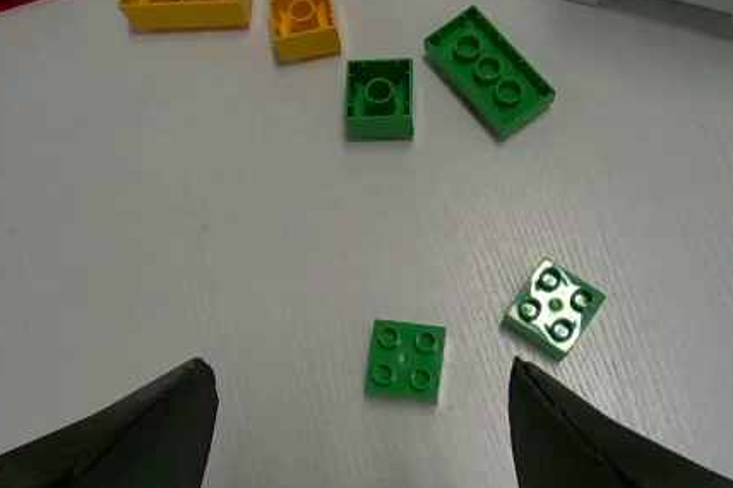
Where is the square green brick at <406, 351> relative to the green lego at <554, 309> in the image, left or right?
Left.
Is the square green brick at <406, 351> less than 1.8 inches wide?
Yes.
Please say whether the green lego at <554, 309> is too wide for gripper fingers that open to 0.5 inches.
Yes.
